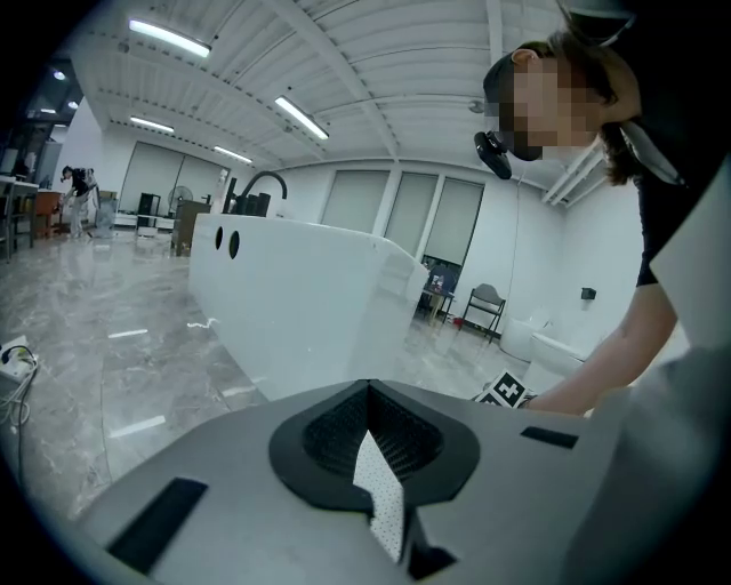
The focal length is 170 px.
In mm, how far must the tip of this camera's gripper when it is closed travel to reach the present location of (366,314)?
202

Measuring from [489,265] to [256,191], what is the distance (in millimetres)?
7072

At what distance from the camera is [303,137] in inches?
114.66

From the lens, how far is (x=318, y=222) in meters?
4.027

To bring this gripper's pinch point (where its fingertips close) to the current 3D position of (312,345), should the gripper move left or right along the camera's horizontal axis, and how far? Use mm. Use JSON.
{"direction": "left", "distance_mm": 125}

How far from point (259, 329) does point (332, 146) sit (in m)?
4.558

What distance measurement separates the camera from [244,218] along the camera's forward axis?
0.500 m

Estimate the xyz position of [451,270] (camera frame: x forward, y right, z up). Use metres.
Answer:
(2.957, 1.579, 0.442)

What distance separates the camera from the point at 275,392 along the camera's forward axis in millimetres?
458

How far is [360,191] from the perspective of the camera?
11.907 ft

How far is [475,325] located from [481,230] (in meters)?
1.660

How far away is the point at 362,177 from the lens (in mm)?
3582

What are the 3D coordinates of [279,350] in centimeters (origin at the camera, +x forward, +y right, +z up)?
(42.5, -23.1, -15.0)

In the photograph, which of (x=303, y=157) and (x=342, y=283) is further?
(x=303, y=157)

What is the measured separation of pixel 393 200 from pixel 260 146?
4.083m

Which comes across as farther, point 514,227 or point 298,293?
point 514,227

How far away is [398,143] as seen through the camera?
2711mm

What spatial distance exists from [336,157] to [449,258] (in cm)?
352.2

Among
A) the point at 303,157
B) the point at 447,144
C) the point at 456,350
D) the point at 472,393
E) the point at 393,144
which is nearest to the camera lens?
the point at 472,393

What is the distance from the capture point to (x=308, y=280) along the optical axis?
36.0 cm

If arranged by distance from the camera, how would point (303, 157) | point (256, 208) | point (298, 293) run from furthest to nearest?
point (303, 157), point (256, 208), point (298, 293)

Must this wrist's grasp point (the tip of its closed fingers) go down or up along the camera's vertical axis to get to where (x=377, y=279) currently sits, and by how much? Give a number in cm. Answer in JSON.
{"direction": "up", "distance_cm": 8.0}

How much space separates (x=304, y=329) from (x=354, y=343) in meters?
0.130

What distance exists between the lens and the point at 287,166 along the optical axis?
13.767 ft

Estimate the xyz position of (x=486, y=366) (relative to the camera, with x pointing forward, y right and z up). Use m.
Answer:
(1.317, 1.092, -0.653)

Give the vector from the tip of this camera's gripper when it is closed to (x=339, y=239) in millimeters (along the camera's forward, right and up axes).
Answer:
(209, -57, 158)

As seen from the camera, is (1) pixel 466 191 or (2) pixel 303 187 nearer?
(1) pixel 466 191
